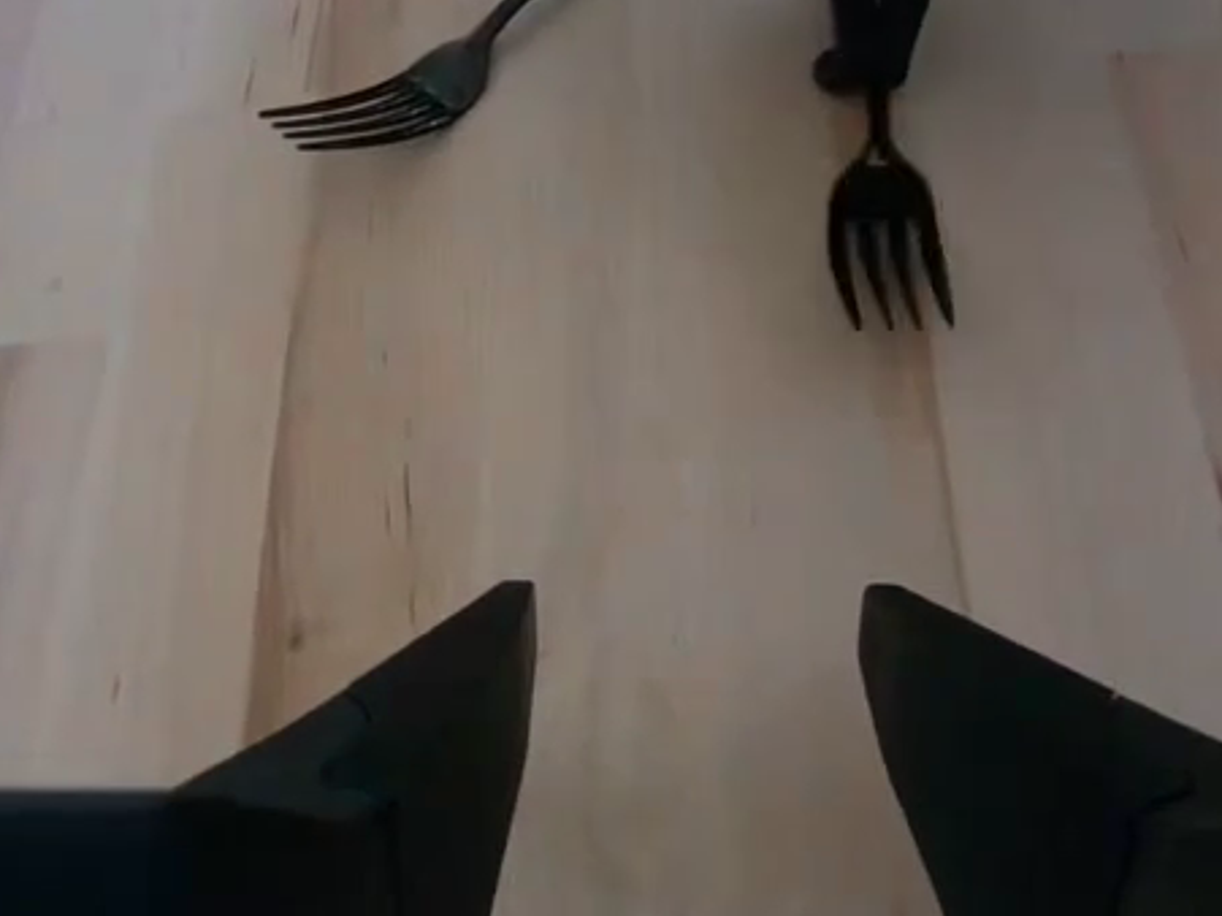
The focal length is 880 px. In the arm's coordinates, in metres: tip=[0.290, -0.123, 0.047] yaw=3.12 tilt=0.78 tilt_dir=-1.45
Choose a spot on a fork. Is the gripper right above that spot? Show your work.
Fork: pixel (405, 107)
Going straight down, the gripper lands at: (728, 706)
Error right in the image ≈ -0.072 m
Error up in the image ≈ 0.143 m
Image right, in the arm's axes = (cos(yaw), sin(yaw)) = (cos(3.12), sin(3.12)) = (-1.000, 0.022)
Image up, in the arm's axes = (-sin(yaw), cos(yaw)) = (-0.022, -1.000)
Move = error right * image right + error up * image up = -0.072 * (-1.000, 0.022) + 0.143 * (-0.022, -1.000) = (0.069, -0.145) m
Goal = tip + move = (0.290, -0.123) + (0.069, -0.145) = (0.359, -0.268) m
Length of the move = sqrt(0.069^2 + (-0.145)^2) = 0.161 m
Lined up (within 0.02 m)? 0.161 >= 0.02, so no
